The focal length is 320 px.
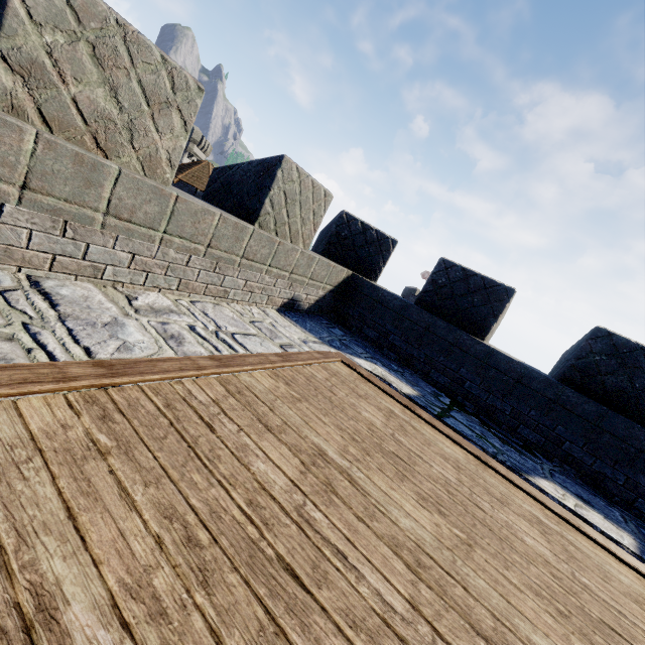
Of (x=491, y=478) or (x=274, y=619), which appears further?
(x=491, y=478)

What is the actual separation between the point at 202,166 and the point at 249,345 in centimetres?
2801

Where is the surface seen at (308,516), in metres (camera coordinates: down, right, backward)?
(0.97, -0.07, -1.62)

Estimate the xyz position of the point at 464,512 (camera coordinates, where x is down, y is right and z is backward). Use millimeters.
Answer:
(1368, 1020, -2322)

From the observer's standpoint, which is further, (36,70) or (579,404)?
(579,404)

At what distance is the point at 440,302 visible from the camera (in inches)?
227

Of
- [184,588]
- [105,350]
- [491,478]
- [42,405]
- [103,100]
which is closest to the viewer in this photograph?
[184,588]

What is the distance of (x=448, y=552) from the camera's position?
186 cm

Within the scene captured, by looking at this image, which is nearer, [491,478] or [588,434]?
[491,478]

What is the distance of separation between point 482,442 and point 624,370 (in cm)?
248

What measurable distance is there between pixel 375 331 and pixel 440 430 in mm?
2748

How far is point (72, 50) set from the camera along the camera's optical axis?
226cm

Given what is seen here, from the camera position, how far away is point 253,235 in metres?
3.98

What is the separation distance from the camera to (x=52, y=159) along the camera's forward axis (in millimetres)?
2254

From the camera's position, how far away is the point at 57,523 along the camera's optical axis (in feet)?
3.56

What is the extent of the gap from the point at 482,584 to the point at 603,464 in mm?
3938

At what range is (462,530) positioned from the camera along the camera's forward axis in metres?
2.11

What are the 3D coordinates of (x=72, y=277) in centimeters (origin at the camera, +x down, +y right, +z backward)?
(-38, -211, -272)

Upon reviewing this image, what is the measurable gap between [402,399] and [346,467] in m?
1.91

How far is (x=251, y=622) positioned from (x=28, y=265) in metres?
2.82

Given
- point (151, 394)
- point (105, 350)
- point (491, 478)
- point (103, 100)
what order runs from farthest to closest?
point (491, 478) → point (103, 100) → point (105, 350) → point (151, 394)

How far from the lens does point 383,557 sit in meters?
1.60

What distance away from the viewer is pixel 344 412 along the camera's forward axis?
2.89 meters
